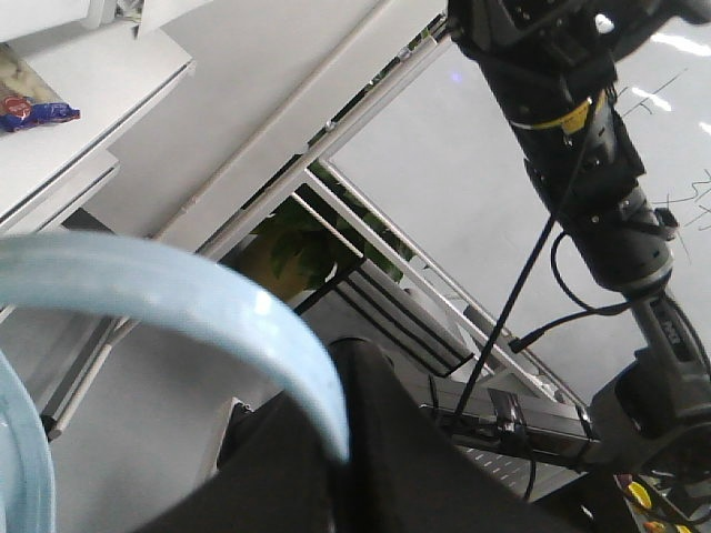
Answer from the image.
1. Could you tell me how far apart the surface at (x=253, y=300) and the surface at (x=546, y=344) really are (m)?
Approximately 1.33 metres
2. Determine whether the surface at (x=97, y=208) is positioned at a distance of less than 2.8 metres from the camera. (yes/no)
Yes
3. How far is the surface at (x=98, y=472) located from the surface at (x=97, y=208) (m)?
Approximately 0.66 metres
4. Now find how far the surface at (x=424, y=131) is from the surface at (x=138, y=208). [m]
Approximately 0.83 metres
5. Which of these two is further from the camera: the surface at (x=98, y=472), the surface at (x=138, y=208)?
The surface at (x=138, y=208)
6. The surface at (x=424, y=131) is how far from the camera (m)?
Approximately 1.09 metres
